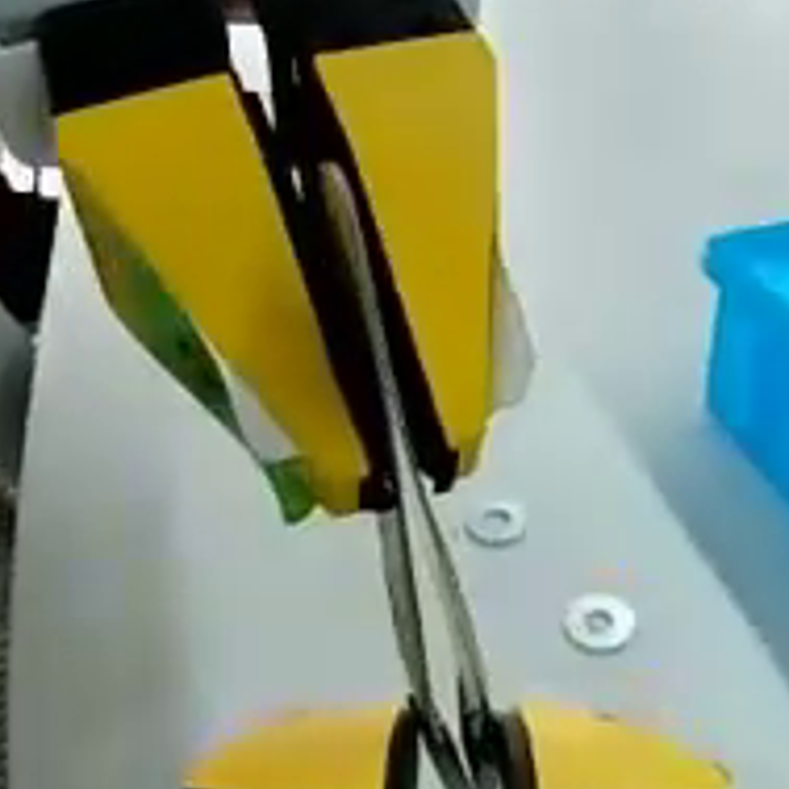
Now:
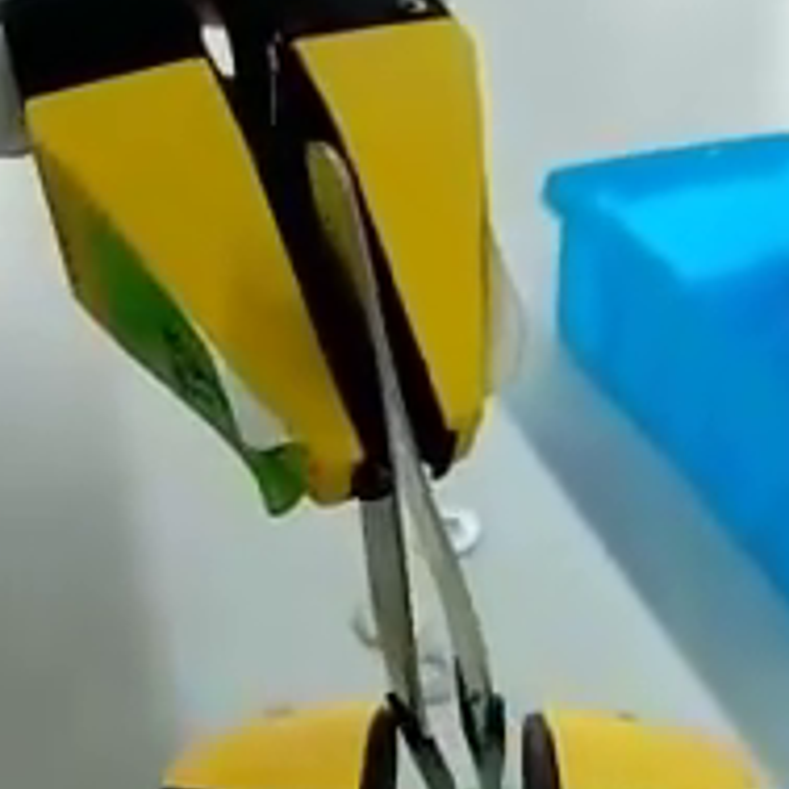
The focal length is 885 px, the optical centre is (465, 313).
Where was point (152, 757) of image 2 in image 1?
out of view
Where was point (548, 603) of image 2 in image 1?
[703, 700]
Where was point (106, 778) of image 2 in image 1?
out of view
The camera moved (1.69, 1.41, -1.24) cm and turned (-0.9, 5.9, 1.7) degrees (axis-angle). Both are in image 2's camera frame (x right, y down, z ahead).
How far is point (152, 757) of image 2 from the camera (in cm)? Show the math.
In image 1: out of view, so can't triangulate
Depth ≈ 15.4 cm
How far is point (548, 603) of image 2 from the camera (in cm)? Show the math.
In image 1: (703, 700)
Lens distortion: too large to triangulate
Depth ≈ 19.2 cm
